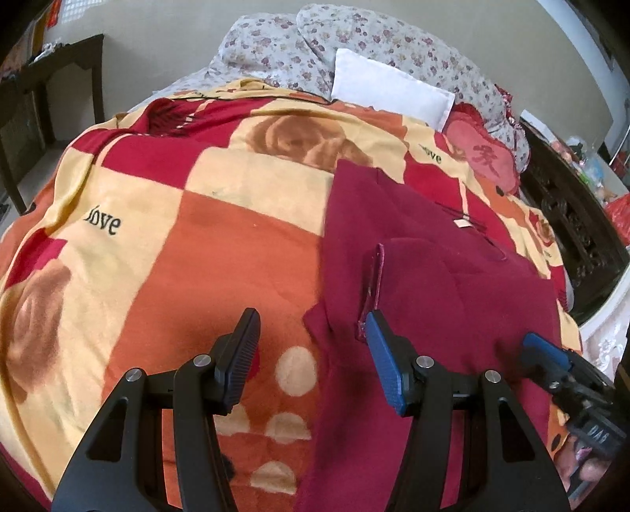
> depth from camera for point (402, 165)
0.351 m.
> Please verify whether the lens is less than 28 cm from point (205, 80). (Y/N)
N.
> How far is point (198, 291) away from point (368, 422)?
0.157 m.
